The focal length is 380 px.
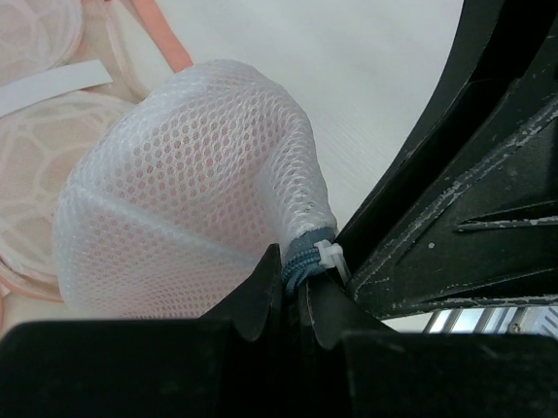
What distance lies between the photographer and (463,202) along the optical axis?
97mm

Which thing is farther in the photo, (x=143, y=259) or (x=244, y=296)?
(x=143, y=259)

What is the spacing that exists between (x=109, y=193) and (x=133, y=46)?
25.8 centimetres

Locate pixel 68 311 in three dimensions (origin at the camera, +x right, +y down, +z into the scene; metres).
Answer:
(-0.159, 0.078, 0.289)

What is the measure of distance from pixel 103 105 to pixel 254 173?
22.2 cm

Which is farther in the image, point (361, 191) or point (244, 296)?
point (361, 191)

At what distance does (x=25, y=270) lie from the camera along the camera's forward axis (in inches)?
10.66

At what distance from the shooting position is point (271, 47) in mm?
382

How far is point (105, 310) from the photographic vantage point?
17.4cm

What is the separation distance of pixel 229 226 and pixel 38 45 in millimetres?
280

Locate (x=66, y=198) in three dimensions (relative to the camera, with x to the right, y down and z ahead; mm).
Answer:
(-82, -4, 148)

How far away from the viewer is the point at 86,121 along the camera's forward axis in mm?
309

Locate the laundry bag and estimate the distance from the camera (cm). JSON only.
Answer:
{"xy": [187, 186], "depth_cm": 14.6}

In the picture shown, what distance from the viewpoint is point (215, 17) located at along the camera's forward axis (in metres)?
0.37

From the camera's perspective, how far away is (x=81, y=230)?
148mm

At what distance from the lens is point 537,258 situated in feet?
0.35

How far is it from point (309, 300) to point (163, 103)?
9.8 cm

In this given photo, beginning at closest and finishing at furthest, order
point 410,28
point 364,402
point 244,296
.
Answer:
point 364,402 → point 244,296 → point 410,28
